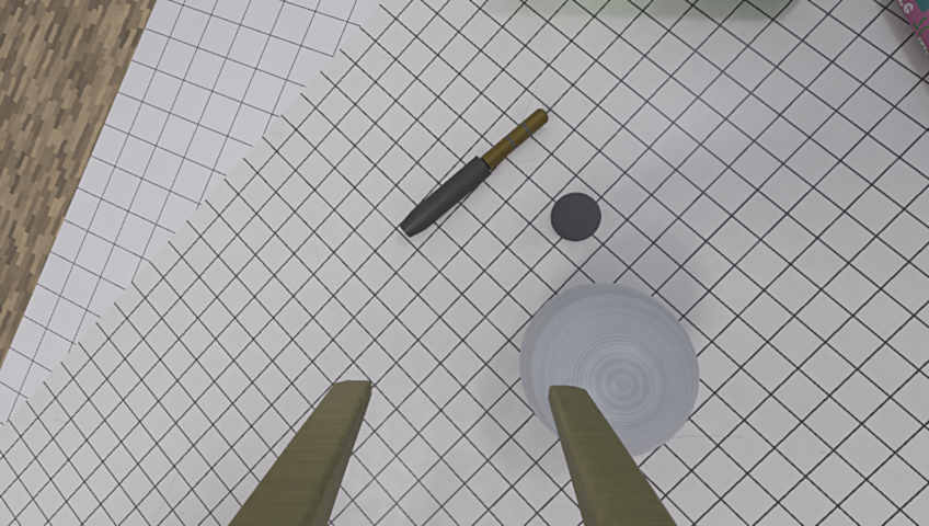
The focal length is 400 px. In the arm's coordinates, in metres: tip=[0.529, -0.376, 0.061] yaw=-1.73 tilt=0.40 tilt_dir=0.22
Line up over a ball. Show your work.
Ball: at (614, 361)
Where the gripper would land: (491, 343)
Gap right in the image ≈ 0.035 m
Gap up in the image ≈ 0.004 m
Image right, in the arm's axes = (cos(yaw), sin(yaw)) = (cos(-1.73), sin(-1.73)) = (-0.159, -0.987)
Image up, in the arm's axes = (-sin(yaw), cos(yaw)) = (0.987, -0.159)
Move = gap right × image right + gap up × image up = 0.035 × (-0.159, -0.987) + 0.004 × (0.987, -0.159) = (-0.002, -0.035) m
Target = tip + move = (0.529, -0.376) + (-0.002, -0.035) = (0.527, -0.411) m
Length of the move = √((-0.002)² + (-0.035)²) = 0.035 m
Lined up to begin with (within 0.02 m)? 0.035 ≥ 0.02, so no
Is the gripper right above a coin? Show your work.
Coin: at (575, 216)
Where the gripper would land: (491, 343)
Gap right in the image ≈ 0.032 m
Gap up in the image ≈ 0.050 m
Image right, in the arm's axes = (cos(yaw), sin(yaw)) = (cos(-1.73), sin(-1.73)) = (-0.159, -0.987)
Image up, in the arm's axes = (-sin(yaw), cos(yaw)) = (0.987, -0.159)
Move = gap right × image right + gap up × image up = 0.032 × (-0.159, -0.987) + 0.050 × (0.987, -0.159) = (0.044, -0.040) m
Target = tip + move = (0.529, -0.376) + (0.044, -0.040) = (0.573, -0.416) m
Length of the move = √(0.044² + (-0.040)²) = 0.059 m
Lined up (within 0.02 m)? 0.059 ≥ 0.02, so no
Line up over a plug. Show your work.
Plug: at (470, 176)
Where the gripper would land: (491, 343)
Gap right in the image ≈ -0.008 m
Gap up in the image ≈ 0.063 m
Image right, in the arm's axes = (cos(yaw), sin(yaw)) = (cos(-1.73), sin(-1.73)) = (-0.159, -0.987)
Image up, in the arm's axes = (-sin(yaw), cos(yaw)) = (0.987, -0.159)
Move = gap right × image right + gap up × image up = -0.008 × (-0.159, -0.987) + 0.063 × (0.987, -0.159) = (0.063, -0.002) m
Target = tip + move = (0.529, -0.376) + (0.063, -0.002) = (0.592, -0.378) m
Length of the move = √(0.063² + (-0.002)²) = 0.063 m
Lined up to begin with (within 0.02 m)? 0.063 ≥ 0.02, so no
